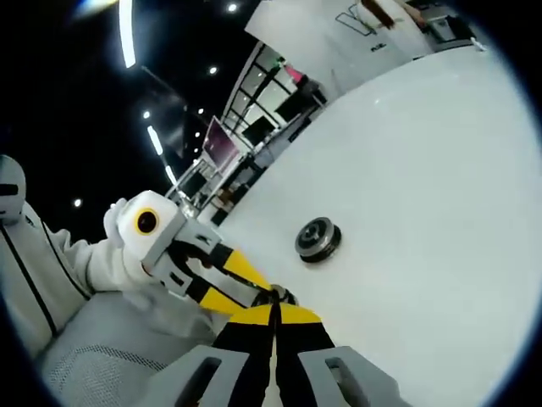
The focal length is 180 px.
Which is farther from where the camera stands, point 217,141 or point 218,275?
point 217,141

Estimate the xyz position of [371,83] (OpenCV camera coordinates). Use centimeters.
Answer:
(48.7, -65.0, 60.9)

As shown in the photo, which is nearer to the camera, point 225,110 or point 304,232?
point 304,232

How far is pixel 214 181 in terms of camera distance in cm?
416.3

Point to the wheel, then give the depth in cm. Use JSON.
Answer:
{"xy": [319, 240], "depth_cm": 14.7}

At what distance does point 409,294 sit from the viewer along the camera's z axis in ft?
0.248

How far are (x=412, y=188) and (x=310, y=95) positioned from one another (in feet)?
8.218

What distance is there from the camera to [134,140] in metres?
2.185

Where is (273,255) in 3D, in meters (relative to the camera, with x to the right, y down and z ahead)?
(0.001, 0.053, 0.225)

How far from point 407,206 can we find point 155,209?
0.234m

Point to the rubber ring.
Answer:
(279, 295)

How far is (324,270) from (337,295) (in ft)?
0.098

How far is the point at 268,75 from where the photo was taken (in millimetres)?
2582

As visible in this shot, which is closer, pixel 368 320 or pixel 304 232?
pixel 368 320

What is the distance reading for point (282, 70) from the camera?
2390mm

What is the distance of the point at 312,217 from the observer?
0.221 m

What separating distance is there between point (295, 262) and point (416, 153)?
18.5 cm

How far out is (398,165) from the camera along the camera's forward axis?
6.19 inches

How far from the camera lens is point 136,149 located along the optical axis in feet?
8.000
